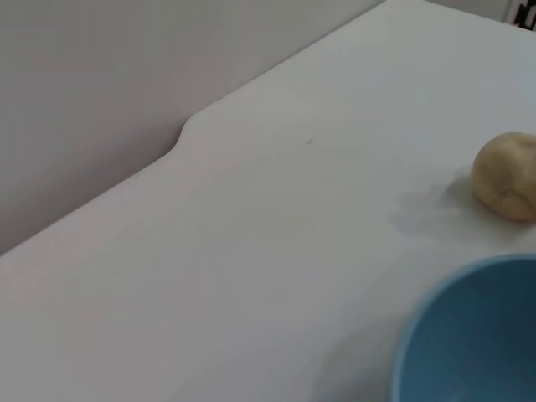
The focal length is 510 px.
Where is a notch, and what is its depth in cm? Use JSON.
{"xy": [180, 138], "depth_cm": 42.3}
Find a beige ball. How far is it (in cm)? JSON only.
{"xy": [507, 176], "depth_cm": 33.8}
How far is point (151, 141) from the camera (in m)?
0.414
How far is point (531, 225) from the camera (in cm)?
35.2
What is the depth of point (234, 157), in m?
0.406
